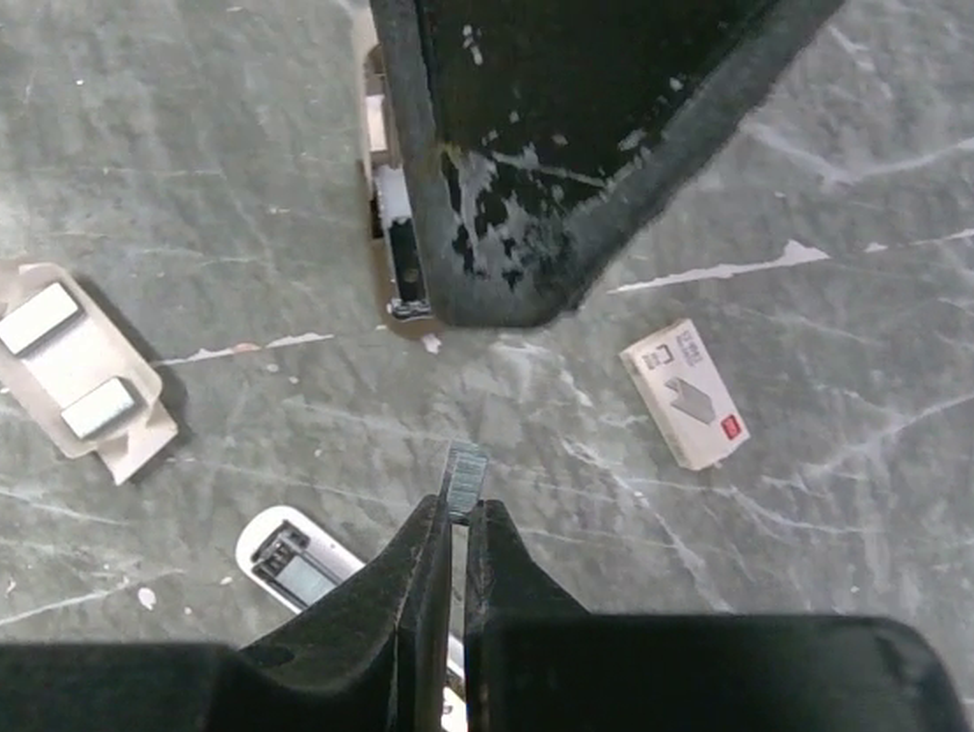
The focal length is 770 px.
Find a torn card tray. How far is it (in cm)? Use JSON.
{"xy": [48, 342], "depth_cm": 27.1}
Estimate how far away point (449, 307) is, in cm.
7.6
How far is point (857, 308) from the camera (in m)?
0.33
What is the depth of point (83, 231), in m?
0.27
